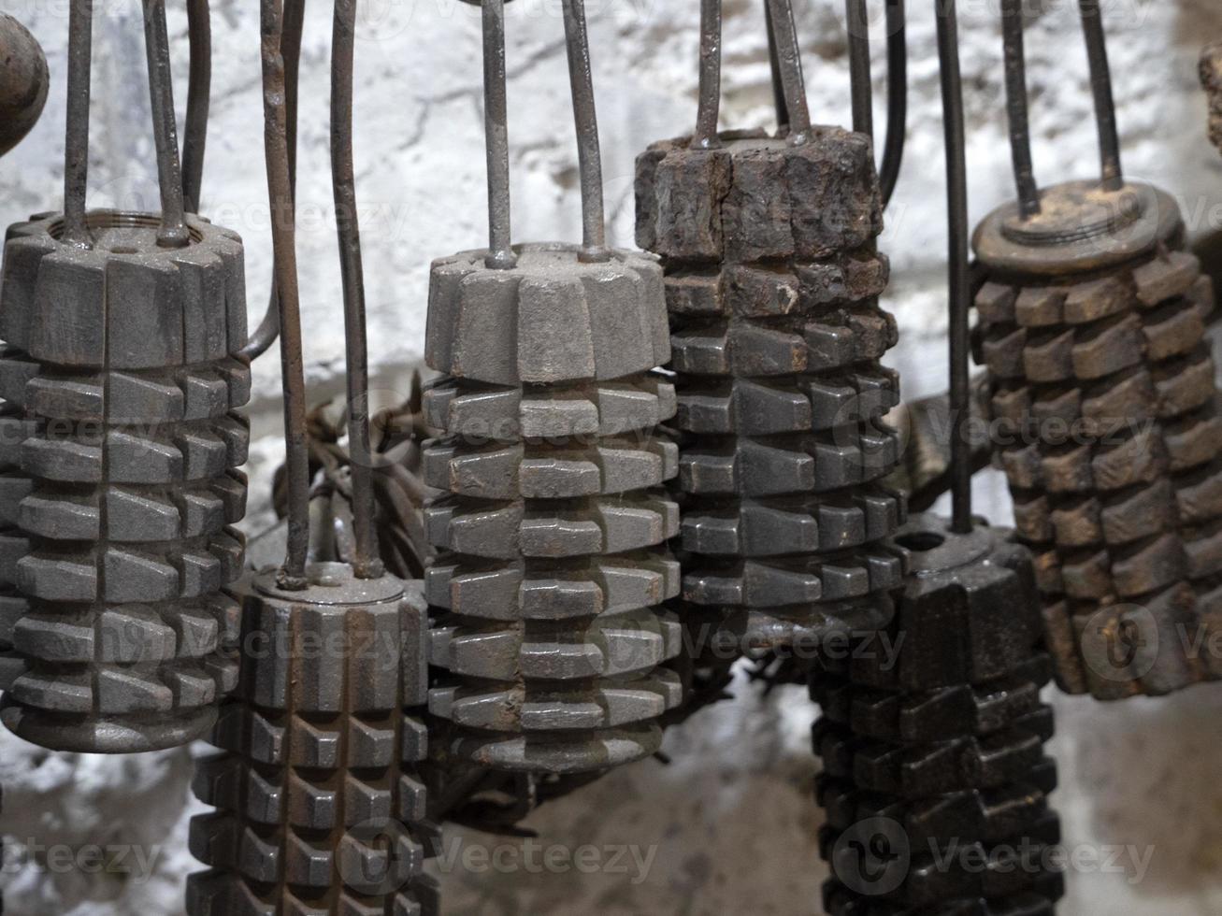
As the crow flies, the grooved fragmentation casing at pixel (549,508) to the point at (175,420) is 6.7 cm.
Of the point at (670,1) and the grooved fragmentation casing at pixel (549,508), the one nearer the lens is the grooved fragmentation casing at pixel (549,508).
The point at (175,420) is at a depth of 41.3 cm.
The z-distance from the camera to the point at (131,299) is 40.7 cm.
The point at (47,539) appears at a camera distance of 41.8 cm.
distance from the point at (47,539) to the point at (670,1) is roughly 23.2 cm
